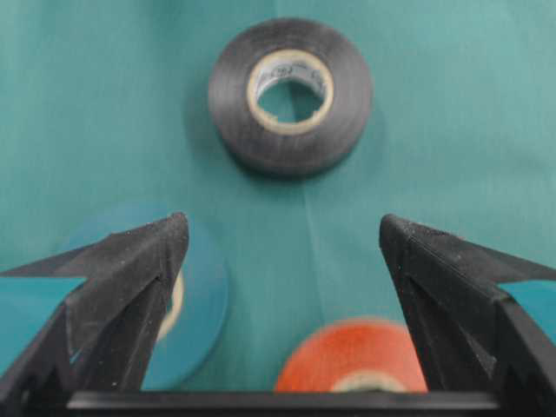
**Question:** In this picture, how far from the camera is the spot at pixel (x=261, y=339) (mm)?
**Answer:** approximately 223 millimeters

**Question:** In this picture, how far from the camera is the teal tape at (x=203, y=291) (mm)?
**Answer:** approximately 211 millimeters

**Question:** In this picture, how far from the camera is the red tape at (x=357, y=357) (mm)?
**Answer:** approximately 203 millimeters

**Question:** In this picture, how far from the camera is the black tape at (x=291, y=95) (mm)?
**Answer:** approximately 251 millimeters

**Question:** In this picture, how far from the camera is the spot at pixel (x=165, y=15) (mm)?
**Answer:** approximately 265 millimeters

**Question:** In this picture, how far from the camera is the spot at pixel (x=484, y=89) (mm)?
**Answer:** approximately 253 millimeters

**Question:** What is the Euclidean distance between the black tape at (x=291, y=95) and the red tape at (x=357, y=357) (mm)?
**Answer:** approximately 118 millimeters

**Question:** Quick one: depth of the spot at pixel (x=380, y=66) (mm)?
**Answer:** approximately 257 millimeters

